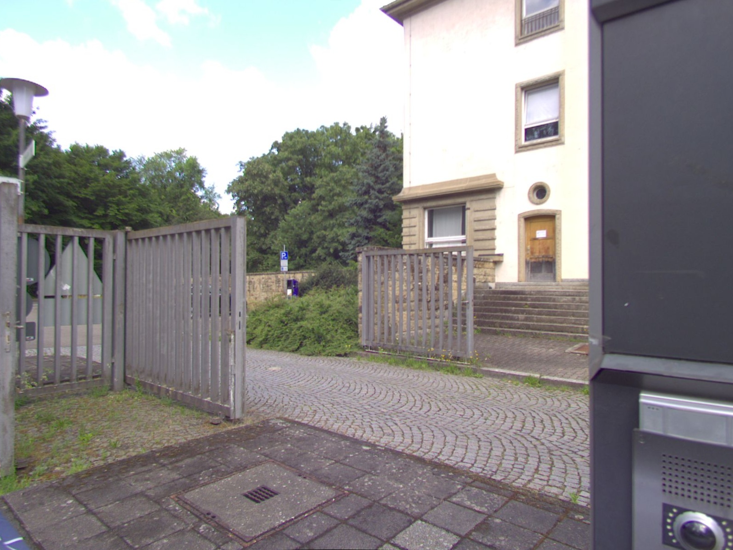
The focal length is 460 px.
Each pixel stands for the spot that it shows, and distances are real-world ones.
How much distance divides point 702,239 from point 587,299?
340 centimetres

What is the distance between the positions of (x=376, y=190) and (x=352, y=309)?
14.8 metres

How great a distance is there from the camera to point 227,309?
4.82 meters

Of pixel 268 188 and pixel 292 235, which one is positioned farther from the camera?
pixel 268 188

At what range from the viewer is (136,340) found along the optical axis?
6.22m

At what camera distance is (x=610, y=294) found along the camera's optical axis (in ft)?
39.5

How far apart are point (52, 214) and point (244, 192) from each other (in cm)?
2135

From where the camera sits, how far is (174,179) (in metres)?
67.2

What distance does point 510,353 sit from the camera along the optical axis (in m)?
9.83

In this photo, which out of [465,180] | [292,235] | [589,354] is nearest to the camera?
[589,354]

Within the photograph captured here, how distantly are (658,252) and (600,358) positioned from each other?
549 centimetres

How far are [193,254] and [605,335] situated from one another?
363 inches

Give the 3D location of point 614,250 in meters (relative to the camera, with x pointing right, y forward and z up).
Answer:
(7.13, 13.66, 0.70)

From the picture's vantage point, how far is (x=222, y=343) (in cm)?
1336

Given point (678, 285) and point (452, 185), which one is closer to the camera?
point (678, 285)

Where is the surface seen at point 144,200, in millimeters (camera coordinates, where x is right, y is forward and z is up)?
(-26935, 53879, 8762)

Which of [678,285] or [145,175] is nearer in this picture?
[678,285]

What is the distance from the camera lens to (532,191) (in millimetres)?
15139

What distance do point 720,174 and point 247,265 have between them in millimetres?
12845

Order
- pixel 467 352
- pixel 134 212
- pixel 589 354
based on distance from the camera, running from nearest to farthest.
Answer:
pixel 467 352 < pixel 589 354 < pixel 134 212

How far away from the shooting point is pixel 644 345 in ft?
33.0

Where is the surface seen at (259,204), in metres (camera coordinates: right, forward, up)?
(-11.53, 48.31, 7.37)

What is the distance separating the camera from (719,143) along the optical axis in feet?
40.1
